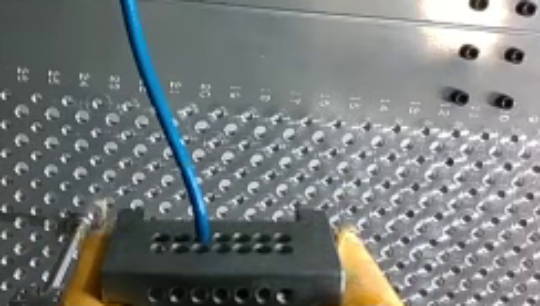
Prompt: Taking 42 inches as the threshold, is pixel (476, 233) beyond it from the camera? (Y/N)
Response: N

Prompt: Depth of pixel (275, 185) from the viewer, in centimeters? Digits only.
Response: 46

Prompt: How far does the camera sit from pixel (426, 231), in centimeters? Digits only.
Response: 48

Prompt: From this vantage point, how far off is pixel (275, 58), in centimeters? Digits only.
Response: 44

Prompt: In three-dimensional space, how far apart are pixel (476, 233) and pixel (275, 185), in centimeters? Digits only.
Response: 15

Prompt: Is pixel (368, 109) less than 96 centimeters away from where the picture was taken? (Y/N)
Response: Y

